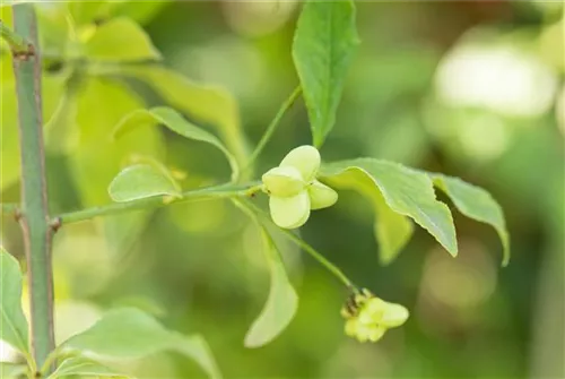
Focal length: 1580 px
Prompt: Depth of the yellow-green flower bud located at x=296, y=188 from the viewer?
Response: The yellow-green flower bud located at x=296, y=188 sits about 24.8cm away.

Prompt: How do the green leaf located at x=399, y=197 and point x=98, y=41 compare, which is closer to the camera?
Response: Should be the green leaf located at x=399, y=197.

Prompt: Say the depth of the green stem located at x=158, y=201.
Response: Maybe 26.7cm.

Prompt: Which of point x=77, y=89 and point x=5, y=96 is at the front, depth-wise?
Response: Point x=5, y=96 is nearer the lens.

